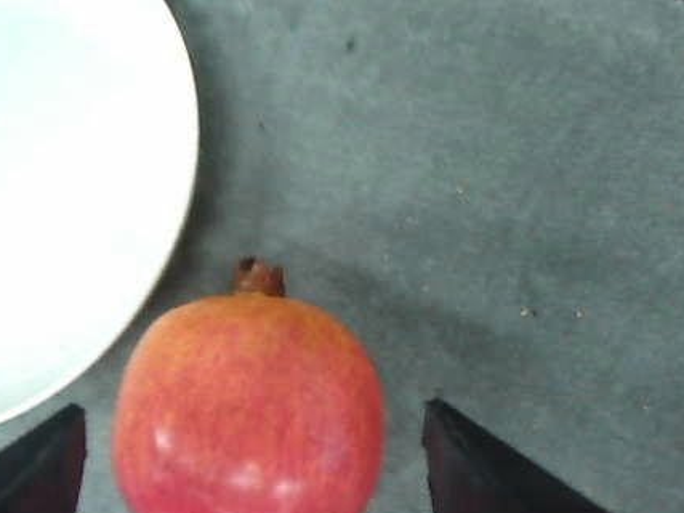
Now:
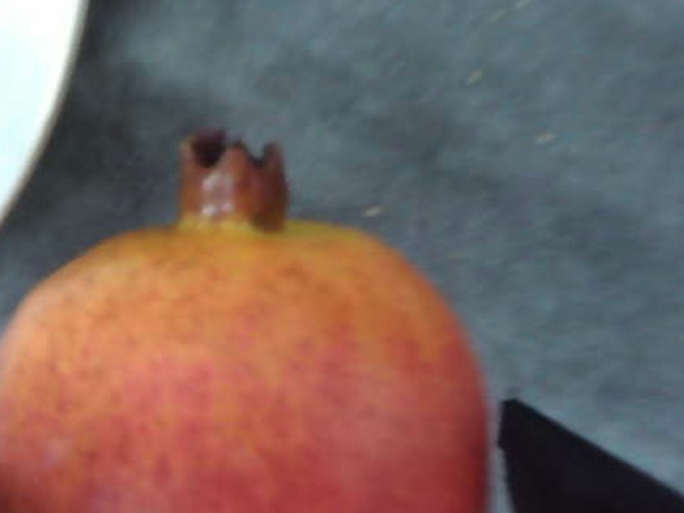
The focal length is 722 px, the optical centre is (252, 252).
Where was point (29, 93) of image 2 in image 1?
[152, 259]
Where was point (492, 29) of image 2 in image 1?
[394, 232]
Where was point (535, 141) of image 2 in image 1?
[421, 290]
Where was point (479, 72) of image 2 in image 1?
[388, 254]
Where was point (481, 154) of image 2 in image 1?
[392, 297]
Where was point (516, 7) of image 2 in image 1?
[405, 222]
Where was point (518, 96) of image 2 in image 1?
[410, 266]
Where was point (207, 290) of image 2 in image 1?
[233, 313]
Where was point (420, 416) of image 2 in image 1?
[326, 370]
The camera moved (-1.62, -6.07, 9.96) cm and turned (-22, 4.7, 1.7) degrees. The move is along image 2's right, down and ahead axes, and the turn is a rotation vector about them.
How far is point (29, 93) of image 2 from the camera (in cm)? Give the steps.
In image 1: (152, 259)
Lens distortion: small
Without the rotation = (152, 259) rotated by (22, -4.7, -1.7) degrees = (76, -30)
Parallax in y = -30 - 93 = -123 px
Pixels from centre = -30 - 252 = -282 px
Depth = (focal length * move down - pixels from centre * move ahead) / parallax = (722 * (-6.07) - (-282) * 9.96) / (-123) = (-4382.54 - (-2808.72)) / (-123) = -1573.82 / (-123) = 12.8 cm
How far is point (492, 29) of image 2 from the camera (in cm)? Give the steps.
In image 1: (394, 232)
Lens distortion: small
Without the rotation = (394, 232) rotated by (22, -4.7, -1.7) degrees = (338, -65)
Parallax in x = 338 - 492 = -154 px
Pixels from centre = 338 - 252 = 86 px
Depth = (focal length * move right - pixels from centre * move ahead) / parallax = (722 * (-1.62) - 86 * 9.96) / (-154) = (-1169.64 - 856.56) / (-154) = -2026.2 / (-154) = 13.2 cm
